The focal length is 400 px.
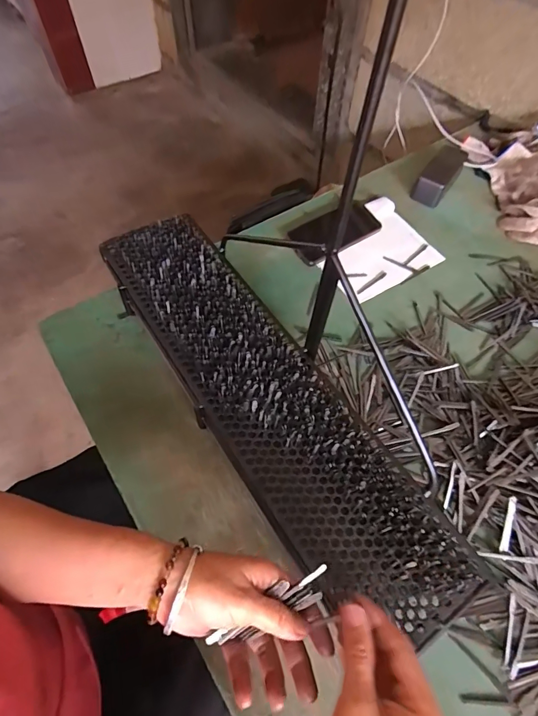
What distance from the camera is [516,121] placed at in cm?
90.7

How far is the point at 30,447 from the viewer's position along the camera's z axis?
3.827ft

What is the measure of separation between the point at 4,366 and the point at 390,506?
1320 millimetres

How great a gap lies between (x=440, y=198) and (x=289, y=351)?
0.51 meters

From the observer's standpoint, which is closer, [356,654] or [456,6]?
[356,654]

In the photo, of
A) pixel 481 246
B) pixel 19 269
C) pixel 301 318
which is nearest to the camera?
pixel 301 318

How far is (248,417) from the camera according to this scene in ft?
1.46

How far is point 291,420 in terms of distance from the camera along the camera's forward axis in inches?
16.95

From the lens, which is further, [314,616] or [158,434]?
[158,434]

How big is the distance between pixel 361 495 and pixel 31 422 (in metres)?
1.11

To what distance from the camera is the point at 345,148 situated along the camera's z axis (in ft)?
4.36

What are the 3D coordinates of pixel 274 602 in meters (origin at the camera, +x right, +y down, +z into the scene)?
(0.004, 0.186, 0.302)

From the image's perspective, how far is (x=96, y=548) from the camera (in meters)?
0.30

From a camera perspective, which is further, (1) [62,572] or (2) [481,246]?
(2) [481,246]

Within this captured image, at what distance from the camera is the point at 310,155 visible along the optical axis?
62.28 inches

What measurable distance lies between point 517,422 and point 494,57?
2.848 ft

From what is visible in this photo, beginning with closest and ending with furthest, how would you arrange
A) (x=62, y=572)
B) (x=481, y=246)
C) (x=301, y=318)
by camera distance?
(x=62, y=572) → (x=301, y=318) → (x=481, y=246)

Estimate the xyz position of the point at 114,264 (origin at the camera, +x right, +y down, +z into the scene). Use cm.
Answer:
(-22.1, -13.3, 56.5)

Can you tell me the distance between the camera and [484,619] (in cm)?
40.5

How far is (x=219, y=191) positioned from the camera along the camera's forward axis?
169.6 centimetres

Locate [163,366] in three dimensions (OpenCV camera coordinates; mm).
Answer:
(-147, 12, 552)

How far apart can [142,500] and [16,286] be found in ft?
4.14

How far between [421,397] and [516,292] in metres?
0.28
